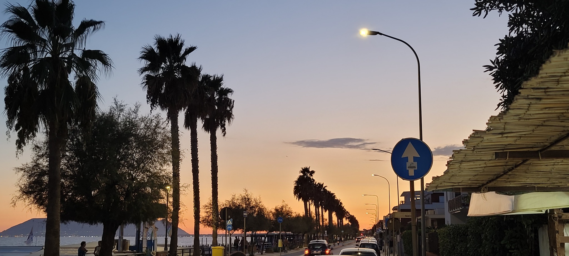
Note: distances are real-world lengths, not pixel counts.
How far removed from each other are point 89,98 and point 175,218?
12.5 m

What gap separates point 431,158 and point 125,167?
25072 mm

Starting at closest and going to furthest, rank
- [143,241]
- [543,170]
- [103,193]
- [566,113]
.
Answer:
[566,113] < [543,170] < [103,193] < [143,241]

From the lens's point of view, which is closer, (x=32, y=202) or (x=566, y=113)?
(x=566, y=113)

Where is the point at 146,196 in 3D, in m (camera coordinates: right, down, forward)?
(-7.95, 3.95, 30.73)

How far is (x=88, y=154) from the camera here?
30.3 m

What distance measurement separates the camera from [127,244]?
46.8 metres

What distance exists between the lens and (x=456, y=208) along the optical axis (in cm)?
4753

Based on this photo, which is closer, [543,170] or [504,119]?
[504,119]

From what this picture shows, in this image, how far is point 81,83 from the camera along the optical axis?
24281 mm

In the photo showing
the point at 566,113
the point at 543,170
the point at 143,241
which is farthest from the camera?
the point at 143,241

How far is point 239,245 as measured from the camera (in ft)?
202

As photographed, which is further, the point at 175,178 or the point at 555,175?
the point at 175,178

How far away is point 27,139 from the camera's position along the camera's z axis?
2286 cm

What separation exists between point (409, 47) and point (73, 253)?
38.5 metres

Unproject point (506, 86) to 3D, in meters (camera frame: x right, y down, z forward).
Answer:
(4.71, -0.89, 11.33)

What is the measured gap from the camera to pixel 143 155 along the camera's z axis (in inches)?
1260

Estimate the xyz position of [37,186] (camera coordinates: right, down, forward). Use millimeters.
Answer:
(-13719, 3250, 29703)

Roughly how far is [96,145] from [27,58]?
28.8ft

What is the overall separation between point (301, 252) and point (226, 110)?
87.9 feet

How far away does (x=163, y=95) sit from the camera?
36469mm

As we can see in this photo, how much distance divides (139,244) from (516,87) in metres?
36.4

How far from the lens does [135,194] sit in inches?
1200
